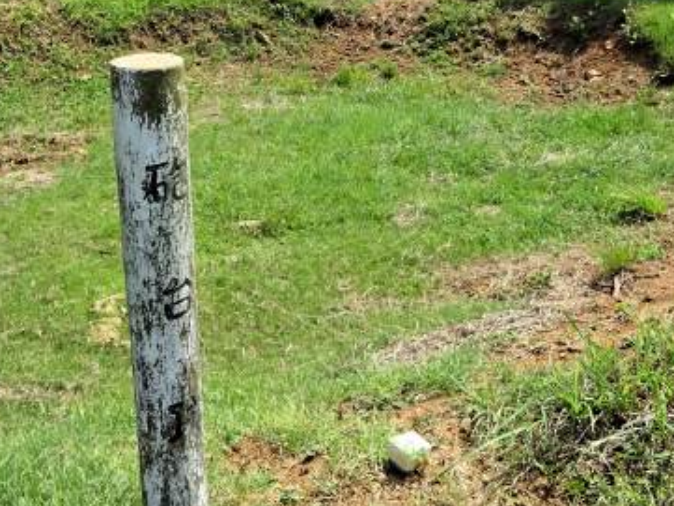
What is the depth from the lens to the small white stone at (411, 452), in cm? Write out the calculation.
Edge pixels: (385, 452), (431, 452)
Real span across the line of sight ≈ 17.8 cm
Apparent span = 431 - 385 = 46 px
Focal length ≈ 820 px
Depth = focal length * real span / apparent span = 820 * 17.8 / 46 = 317.3 cm
